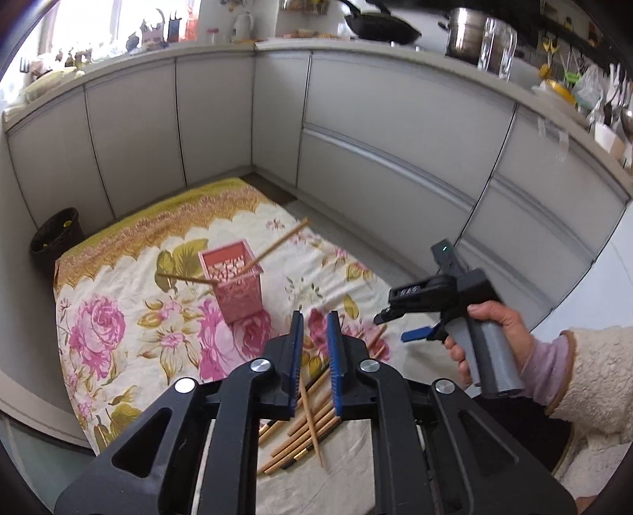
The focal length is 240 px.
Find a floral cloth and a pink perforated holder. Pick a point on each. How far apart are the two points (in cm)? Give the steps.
Floral cloth: pixel (135, 329), depth ≈ 31.5 cm
Pink perforated holder: pixel (238, 296), depth ≈ 32.9 cm
Gap across the image ≈ 20.7 cm
Depth gap = 32.9 - 31.5 = 1.4 cm
Straight-line distance = sqrt(gap across the image^2 + depth gap^2) = sqrt(20.7^2 + 1.4^2) = 20.7 cm
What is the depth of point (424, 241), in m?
0.775
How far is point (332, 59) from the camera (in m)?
0.641
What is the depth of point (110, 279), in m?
0.365
